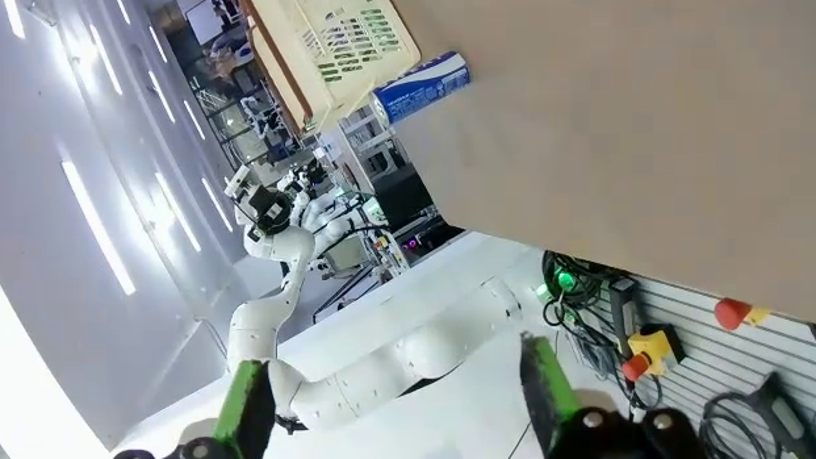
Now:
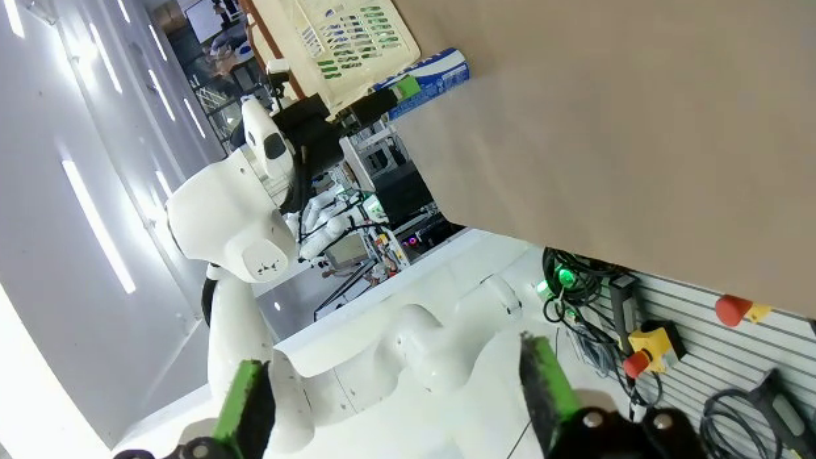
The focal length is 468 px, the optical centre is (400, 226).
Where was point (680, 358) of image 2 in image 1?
[679, 361]
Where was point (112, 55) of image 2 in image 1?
[112, 57]
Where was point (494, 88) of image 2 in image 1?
[495, 92]
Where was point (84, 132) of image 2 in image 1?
[84, 133]
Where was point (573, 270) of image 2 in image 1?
[573, 273]
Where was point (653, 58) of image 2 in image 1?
[654, 62]
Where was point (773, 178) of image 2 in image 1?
[773, 182]
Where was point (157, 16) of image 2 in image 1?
[157, 17]
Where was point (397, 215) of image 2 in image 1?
[397, 217]
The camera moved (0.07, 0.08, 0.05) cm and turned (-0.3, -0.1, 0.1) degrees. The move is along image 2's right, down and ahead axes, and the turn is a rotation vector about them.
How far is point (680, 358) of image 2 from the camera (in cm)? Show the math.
Match in image 1: (679, 361)
Lens distortion: too large to triangulate
Estimated depth ~ 69.1 cm
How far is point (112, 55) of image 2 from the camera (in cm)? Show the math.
Match in image 1: (112, 57)
Lens distortion: too large to triangulate
Estimated depth ~ 468.9 cm
